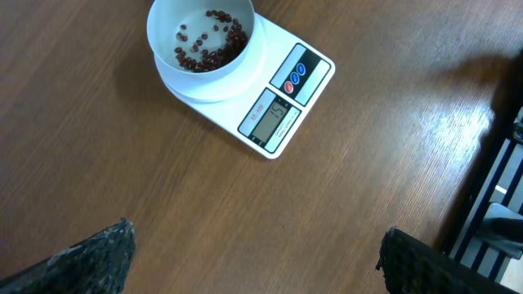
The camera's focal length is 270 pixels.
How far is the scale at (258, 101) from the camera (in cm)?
36.0
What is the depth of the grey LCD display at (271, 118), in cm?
33.8
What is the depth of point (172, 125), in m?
0.360
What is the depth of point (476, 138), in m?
0.337
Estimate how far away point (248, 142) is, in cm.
33.1
